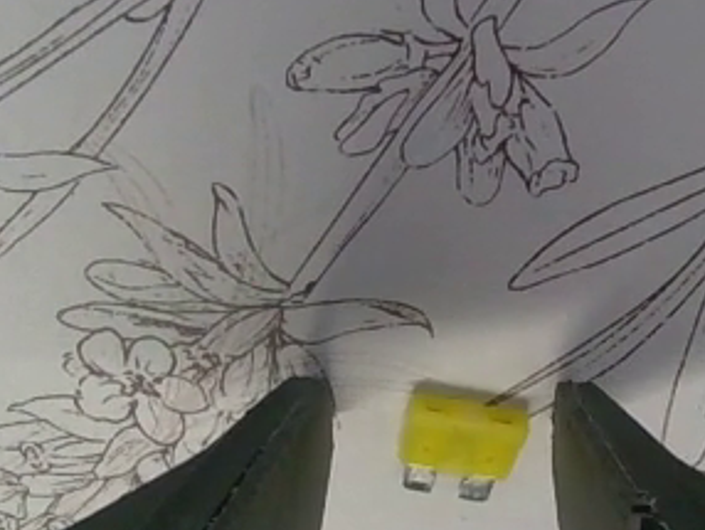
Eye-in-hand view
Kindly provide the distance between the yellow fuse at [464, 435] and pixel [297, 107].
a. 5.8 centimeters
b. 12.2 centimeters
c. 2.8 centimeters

a

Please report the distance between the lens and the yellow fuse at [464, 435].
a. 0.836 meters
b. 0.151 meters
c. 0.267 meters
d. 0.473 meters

b

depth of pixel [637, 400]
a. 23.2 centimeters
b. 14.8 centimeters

b

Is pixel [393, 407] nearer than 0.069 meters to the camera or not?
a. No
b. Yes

a

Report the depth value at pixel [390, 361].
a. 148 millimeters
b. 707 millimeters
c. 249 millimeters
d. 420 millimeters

a

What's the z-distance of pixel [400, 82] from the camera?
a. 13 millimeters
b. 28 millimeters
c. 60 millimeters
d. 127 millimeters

d

